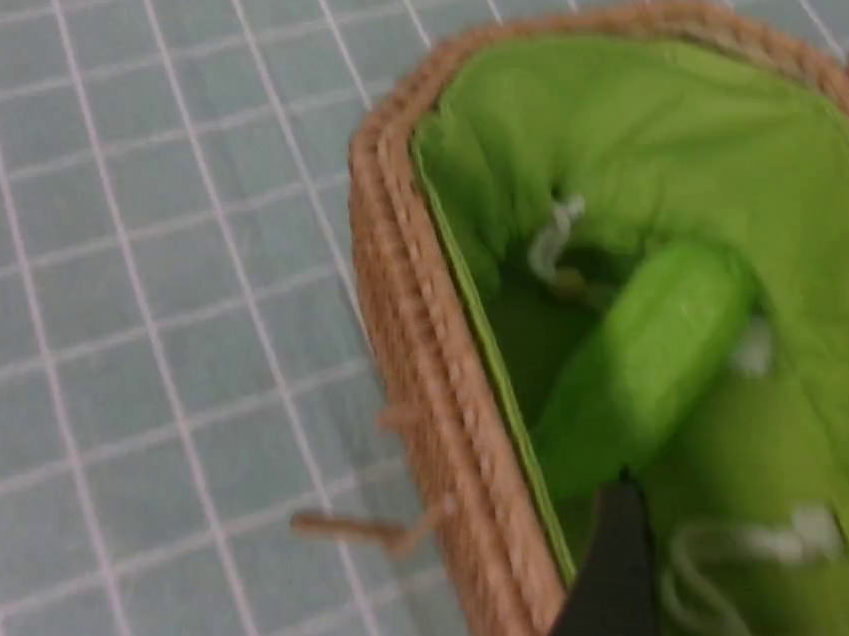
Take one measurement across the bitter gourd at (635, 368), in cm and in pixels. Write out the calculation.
Real size ≈ 4.7 cm
Opposite edges: (590, 336), (692, 409)
Size in pixels = √((692 − 590)² + (409 − 336)²) = 125 px
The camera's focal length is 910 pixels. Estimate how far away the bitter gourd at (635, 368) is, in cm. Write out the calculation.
Distance from the camera = focal length × real size / size in pixels = 910 × 4.7 / 125 = 34.2 cm
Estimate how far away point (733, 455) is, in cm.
34.9
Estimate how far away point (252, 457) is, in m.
0.361
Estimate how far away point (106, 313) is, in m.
0.381
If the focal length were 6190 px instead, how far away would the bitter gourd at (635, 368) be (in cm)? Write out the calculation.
Distance from the camera = focal length × real size / size in pixels = 6190 × 4.7 / 125 = 232.7 cm
